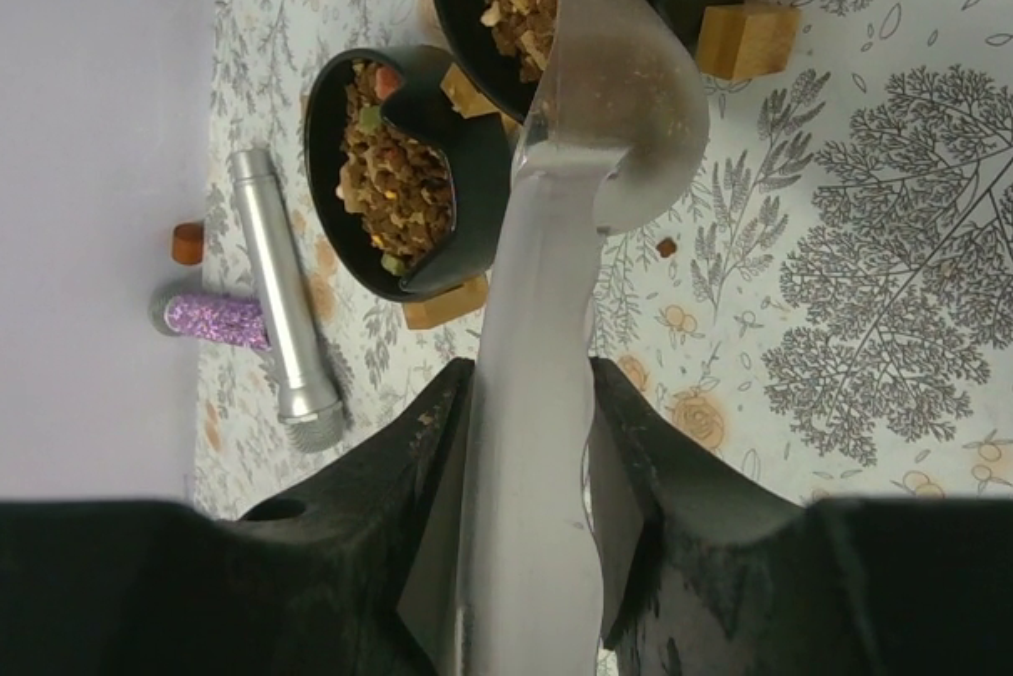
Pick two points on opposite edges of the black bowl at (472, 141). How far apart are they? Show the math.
True size ≈ 11.7 cm
Opposite edges: (402, 46), (414, 300)
Size in pixels = √((414 - 402)² + (300 - 46)²) = 254 px
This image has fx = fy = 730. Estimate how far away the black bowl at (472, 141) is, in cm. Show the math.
Distance = focal length · true size / size in pixels = 730 · 11.7 / 254 = 33.6 cm
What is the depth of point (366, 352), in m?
0.53
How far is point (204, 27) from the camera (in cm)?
56.0
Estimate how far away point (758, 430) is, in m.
0.32
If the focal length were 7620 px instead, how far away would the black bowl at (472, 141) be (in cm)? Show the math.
Distance = focal length · true size / size in pixels = 7620 · 11.7 / 254 = 351.0 cm
